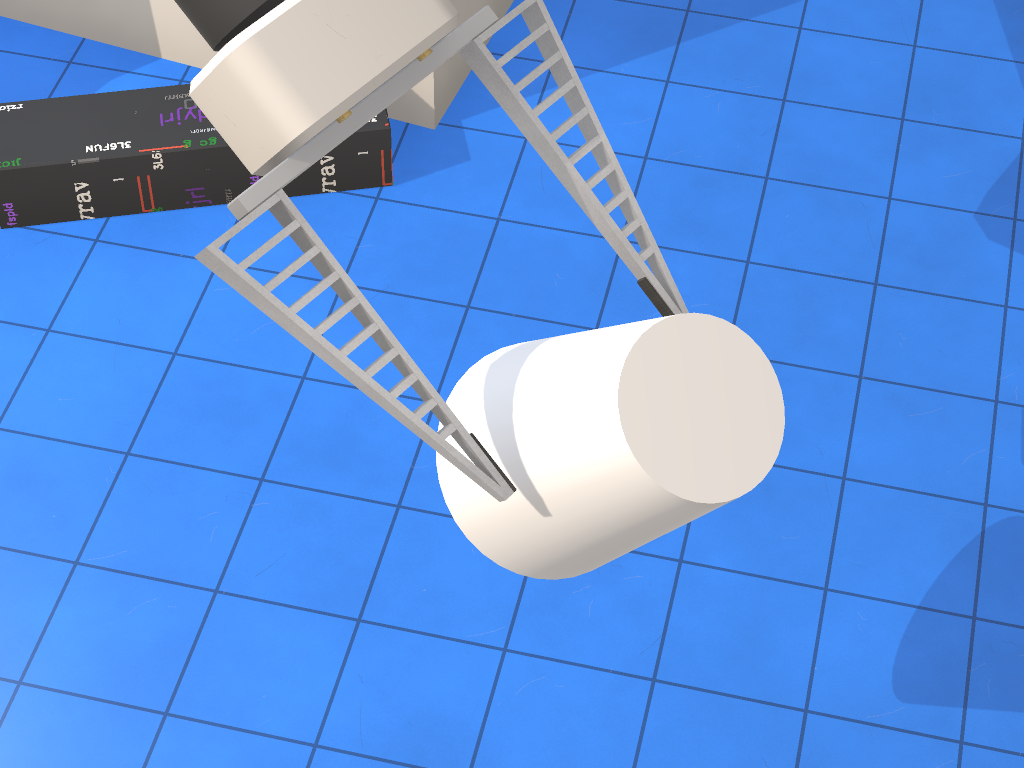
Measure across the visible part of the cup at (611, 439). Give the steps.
Physical span ≈ 6.9 cm
Opposite edges: (560, 336), (660, 536)
Span in the image = √((660 − 560)² + (536 − 336)²) = 224 px
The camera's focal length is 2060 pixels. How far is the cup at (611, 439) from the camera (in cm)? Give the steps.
Distance = focal length × physical span ÷ span in the image = 2060 × 6.9 ÷ 224 = 63.5 cm
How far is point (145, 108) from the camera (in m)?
0.964
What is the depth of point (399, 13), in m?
0.602
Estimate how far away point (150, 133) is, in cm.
95.2
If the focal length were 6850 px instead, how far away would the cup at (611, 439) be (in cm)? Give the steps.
Distance = focal length × physical span ÷ span in the image = 6850 × 6.9 ÷ 224 = 211.0 cm
